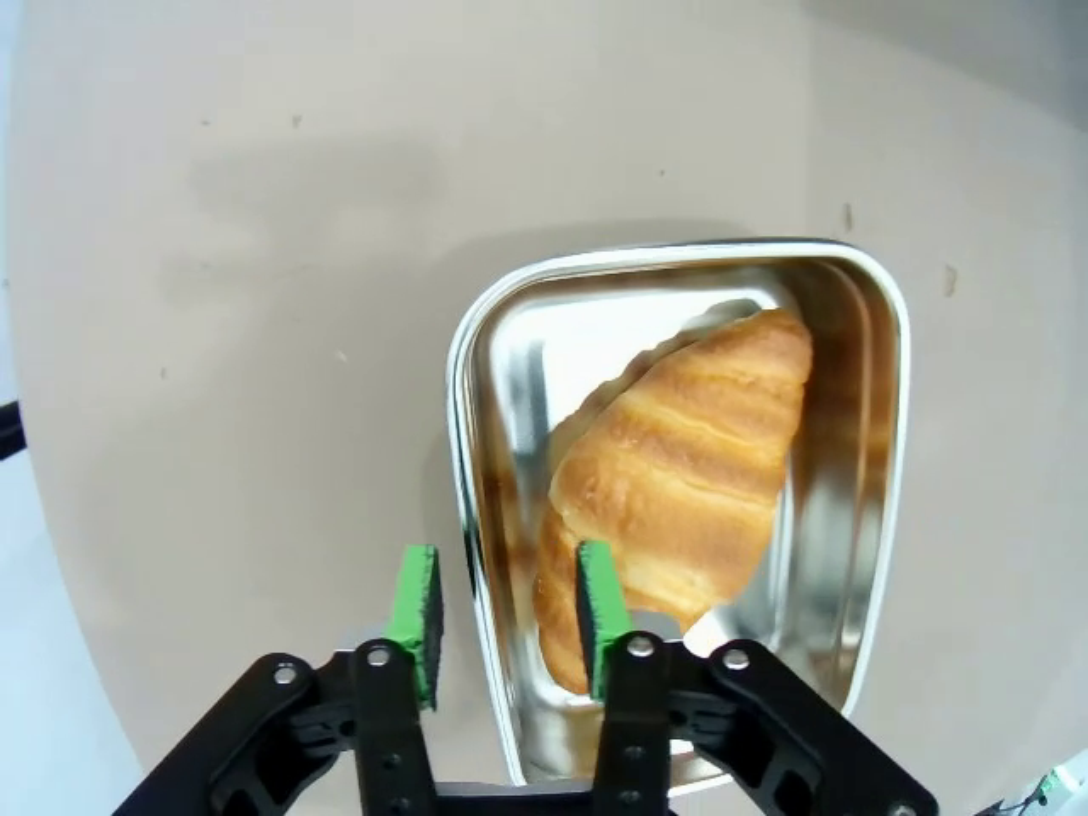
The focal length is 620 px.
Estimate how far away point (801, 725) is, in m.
0.09
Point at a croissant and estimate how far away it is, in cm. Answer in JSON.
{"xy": [680, 468], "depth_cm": 16.7}
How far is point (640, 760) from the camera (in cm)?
8.0
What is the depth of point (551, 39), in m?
0.17
